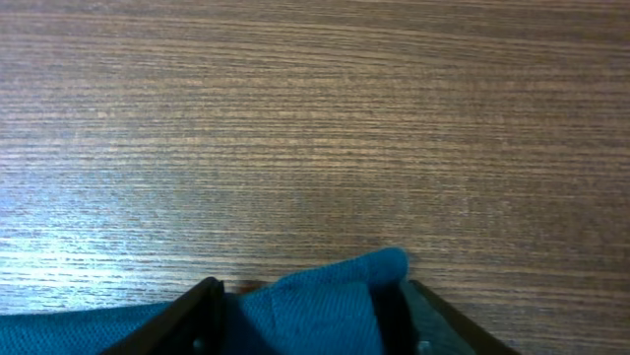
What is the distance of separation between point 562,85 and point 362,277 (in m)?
0.114

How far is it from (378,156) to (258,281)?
0.061 metres

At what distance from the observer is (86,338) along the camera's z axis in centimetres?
9.0

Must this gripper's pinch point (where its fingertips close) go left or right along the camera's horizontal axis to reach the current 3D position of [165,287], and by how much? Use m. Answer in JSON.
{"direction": "left", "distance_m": 0.047}

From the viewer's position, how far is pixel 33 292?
10.4cm

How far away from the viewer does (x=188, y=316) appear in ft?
0.225

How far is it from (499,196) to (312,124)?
7.2 centimetres

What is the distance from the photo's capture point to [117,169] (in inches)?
4.66

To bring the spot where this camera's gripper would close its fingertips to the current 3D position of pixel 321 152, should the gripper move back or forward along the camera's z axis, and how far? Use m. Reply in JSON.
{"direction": "forward", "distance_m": 0.024}

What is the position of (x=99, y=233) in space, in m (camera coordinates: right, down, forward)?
(-0.074, 0.020, 0.110)

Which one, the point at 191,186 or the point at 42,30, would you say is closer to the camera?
the point at 191,186

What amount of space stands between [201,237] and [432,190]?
8.2 centimetres

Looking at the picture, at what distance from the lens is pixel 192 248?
0.108 metres

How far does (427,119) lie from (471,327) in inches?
3.16

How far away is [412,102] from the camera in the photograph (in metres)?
0.126

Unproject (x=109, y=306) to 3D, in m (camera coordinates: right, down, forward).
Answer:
(-0.065, 0.042, 0.102)

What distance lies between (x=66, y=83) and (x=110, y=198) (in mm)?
59

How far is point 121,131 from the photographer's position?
0.406 ft

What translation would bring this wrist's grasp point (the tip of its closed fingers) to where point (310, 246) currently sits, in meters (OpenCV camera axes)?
(0.000, -0.012, 0.013)

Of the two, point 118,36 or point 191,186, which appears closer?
point 191,186

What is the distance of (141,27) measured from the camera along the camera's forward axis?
0.142 metres

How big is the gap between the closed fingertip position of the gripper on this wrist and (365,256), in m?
0.020

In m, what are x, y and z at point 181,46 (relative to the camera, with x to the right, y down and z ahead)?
(-0.056, -0.056, 0.138)

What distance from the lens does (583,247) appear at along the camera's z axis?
0.346ft
